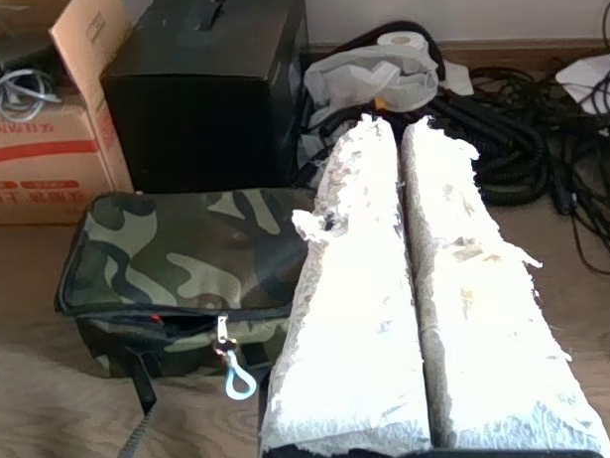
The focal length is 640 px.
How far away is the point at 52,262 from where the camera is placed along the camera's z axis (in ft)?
3.46

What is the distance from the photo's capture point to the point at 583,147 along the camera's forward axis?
3.669 ft

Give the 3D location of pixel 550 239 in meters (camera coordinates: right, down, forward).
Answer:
(0.392, 0.018, 0.996)

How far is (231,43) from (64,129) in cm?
28.1

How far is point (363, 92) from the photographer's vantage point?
3.661 feet

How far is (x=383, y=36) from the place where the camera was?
1.27m

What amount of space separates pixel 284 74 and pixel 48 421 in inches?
23.69

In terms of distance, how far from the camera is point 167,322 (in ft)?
2.54

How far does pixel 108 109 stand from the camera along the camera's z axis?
999 millimetres

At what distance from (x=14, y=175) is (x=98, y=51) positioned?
24.1cm

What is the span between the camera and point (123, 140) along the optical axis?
1044 millimetres

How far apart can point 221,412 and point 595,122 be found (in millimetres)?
797

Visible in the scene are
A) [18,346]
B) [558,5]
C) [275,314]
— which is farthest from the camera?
[558,5]

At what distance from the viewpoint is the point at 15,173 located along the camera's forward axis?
1.03 meters

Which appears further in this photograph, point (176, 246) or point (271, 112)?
point (271, 112)

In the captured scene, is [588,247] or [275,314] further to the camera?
[588,247]

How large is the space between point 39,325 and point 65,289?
228mm

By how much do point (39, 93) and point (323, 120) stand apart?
0.47 meters

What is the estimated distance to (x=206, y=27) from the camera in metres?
1.04

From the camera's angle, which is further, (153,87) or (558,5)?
(558,5)

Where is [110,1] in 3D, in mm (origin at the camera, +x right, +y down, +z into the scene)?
(-315, -369, 1032)

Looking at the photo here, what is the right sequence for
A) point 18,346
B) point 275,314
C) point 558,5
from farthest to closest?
point 558,5 > point 18,346 > point 275,314

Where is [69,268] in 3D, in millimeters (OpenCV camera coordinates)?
(-283, 47, 795)
